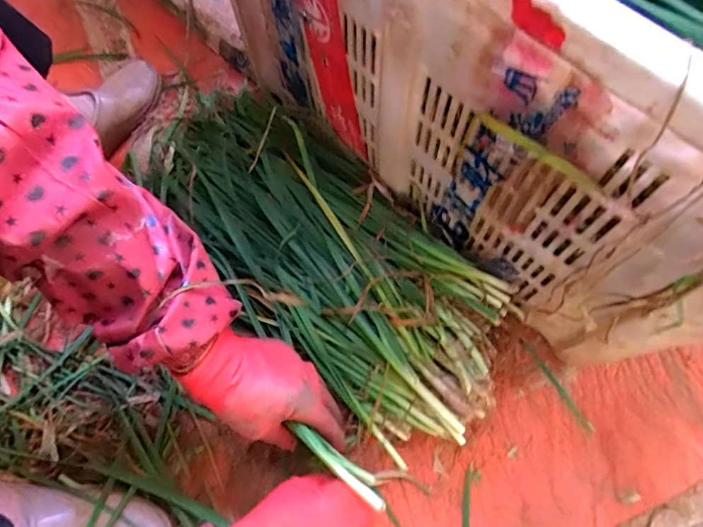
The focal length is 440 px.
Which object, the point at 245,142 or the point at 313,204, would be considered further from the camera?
the point at 245,142

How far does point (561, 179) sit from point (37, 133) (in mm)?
317

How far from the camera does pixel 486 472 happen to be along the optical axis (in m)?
0.45

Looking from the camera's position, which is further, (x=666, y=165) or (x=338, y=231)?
(x=338, y=231)

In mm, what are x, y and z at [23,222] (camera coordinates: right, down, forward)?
(-182, -23, 241)

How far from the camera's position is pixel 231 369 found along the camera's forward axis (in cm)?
34.1

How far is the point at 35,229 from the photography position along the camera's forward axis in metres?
0.24

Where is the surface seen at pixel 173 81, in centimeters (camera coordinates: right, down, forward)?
(-27.0, -27.4, 66.9)

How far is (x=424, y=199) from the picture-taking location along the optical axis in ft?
1.55

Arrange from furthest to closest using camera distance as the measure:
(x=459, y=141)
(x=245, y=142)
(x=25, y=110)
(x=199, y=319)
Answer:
1. (x=245, y=142)
2. (x=459, y=141)
3. (x=199, y=319)
4. (x=25, y=110)

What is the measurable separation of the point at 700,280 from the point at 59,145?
362 millimetres

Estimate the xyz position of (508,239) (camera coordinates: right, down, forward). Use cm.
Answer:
(13.9, -2.1, 39.3)

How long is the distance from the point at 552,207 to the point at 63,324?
54.3cm

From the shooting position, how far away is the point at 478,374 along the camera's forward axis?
40.0cm

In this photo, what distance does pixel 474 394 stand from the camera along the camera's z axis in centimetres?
40.1

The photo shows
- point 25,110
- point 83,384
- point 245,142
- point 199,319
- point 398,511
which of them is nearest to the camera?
point 25,110

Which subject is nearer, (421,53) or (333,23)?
(421,53)

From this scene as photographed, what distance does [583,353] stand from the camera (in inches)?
17.08

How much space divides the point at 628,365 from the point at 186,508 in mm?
488

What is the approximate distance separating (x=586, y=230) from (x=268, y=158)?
0.35 metres

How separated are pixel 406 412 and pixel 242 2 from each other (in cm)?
47.2

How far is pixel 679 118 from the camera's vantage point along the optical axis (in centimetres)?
19.6

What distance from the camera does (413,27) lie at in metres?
0.31
